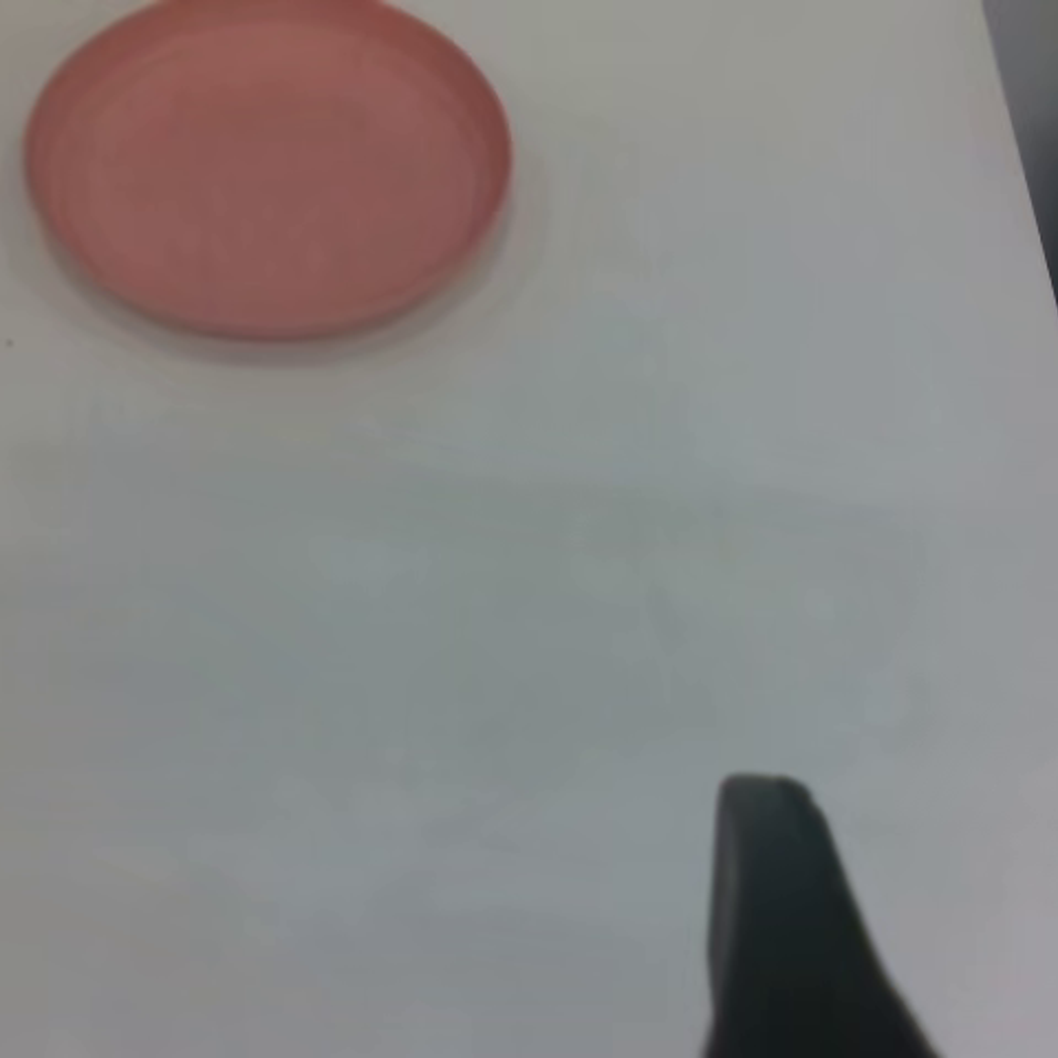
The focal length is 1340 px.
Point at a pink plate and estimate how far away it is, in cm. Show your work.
Location: (258, 166)
Edges: (27, 169), (510, 169)
Apparent size = 510 - 27 = 483 px
Physical size ≈ 20.4 cm
Distance from the camera = focal length * physical size / apparent size = 1340 * 20.4 / 483 = 56.6 cm
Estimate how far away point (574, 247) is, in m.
0.58
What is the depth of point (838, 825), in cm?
44.9
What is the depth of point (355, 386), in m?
0.53
